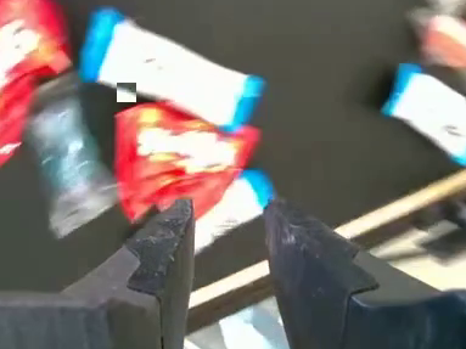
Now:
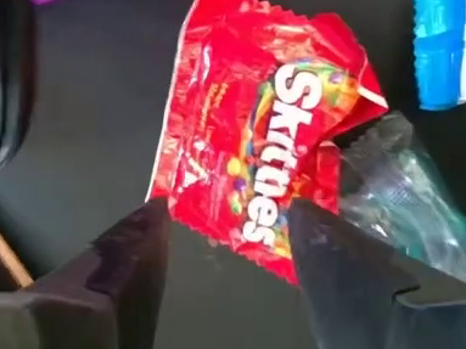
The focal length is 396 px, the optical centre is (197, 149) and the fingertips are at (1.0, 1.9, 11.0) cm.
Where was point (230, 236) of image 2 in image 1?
out of view
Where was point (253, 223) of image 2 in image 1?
out of view
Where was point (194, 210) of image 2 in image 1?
out of view
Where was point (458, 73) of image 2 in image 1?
[100, 64]
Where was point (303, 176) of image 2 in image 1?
[5, 96]
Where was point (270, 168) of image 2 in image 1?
out of view
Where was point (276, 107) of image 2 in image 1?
out of view
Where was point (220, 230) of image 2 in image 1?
out of view
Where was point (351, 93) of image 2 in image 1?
[51, 53]
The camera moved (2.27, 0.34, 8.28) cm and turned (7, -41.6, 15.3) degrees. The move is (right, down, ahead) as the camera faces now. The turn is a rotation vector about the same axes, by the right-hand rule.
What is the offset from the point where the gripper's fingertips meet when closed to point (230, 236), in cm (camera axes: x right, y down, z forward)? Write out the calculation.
Same point in image 1: out of view, so can't triangulate
Depth ≈ 14.2 cm
Right of the camera = (x - centre x) · depth / focal length = (230 - 197) · 14.2 / 396 = 1.2 cm
Down from the camera = (y - centre y) · depth / focal length = (236 - 149) · 14.2 / 396 = 3.1 cm
From the fingertips = (right, down, depth) - fingertips = (1.2, 3.1, 14.2) - (1.0, 1.9, 11.0) = (0.2, 1.2, 3.2) cm
Between the fingers? no
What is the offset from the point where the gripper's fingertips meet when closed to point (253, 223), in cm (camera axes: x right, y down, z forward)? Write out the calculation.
Same point in image 1: out of view, so can't triangulate
Depth ≈ 13.6 cm
Right of the camera = (x - centre x) · depth / focal length = (253 - 197) · 13.6 / 396 = 1.9 cm
Down from the camera = (y - centre y) · depth / focal length = (223 - 149) · 13.6 / 396 = 2.5 cm
From the fingertips = (right, down, depth) - fingertips = (1.9, 2.5, 13.6) - (1.0, 1.9, 11.0) = (0.9, 0.6, 2.6) cm
Between the fingers? no
